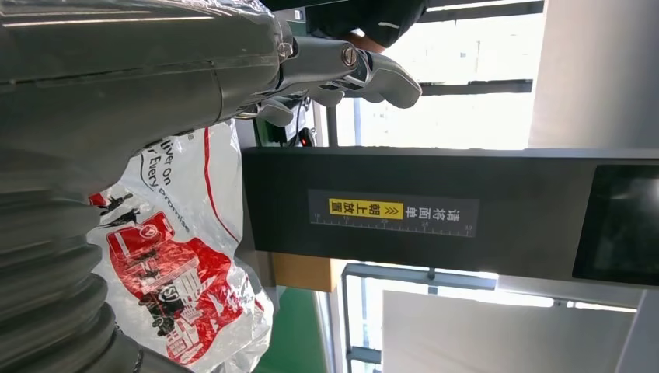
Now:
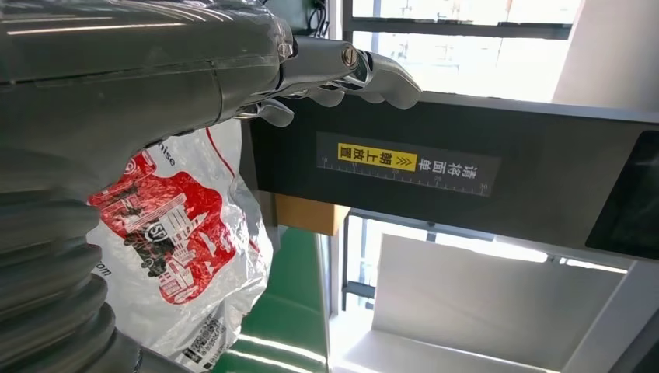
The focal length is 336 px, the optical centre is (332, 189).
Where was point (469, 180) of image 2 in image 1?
[454, 223]
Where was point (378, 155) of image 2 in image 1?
[367, 206]
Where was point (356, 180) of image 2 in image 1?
[349, 233]
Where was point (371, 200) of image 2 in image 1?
[364, 250]
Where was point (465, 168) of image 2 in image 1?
[449, 212]
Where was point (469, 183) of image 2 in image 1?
[454, 225]
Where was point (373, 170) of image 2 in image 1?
[364, 221]
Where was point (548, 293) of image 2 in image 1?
[561, 340]
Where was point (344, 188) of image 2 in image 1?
[338, 241]
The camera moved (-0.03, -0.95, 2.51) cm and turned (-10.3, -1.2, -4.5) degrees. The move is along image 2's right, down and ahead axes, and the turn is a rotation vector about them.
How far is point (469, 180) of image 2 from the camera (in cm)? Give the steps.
Same point in image 1: (454, 223)
Lens distortion: small
Corrected for the turn = (454, 223) rotated by (10.3, 1.2, 4.5) degrees = (461, 172)
Shift in x = 461 - 469 = -8 px, too small to triangulate
Estimated depth: about 36.9 cm
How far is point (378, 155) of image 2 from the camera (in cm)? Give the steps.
Same point in image 1: (367, 206)
Lens distortion: small
Corrected for the turn = (367, 206) rotated by (10.3, 1.2, 4.5) degrees = (375, 148)
Shift in y = 148 - 155 = -7 px, too small to triangulate
Estimated depth: about 39.1 cm
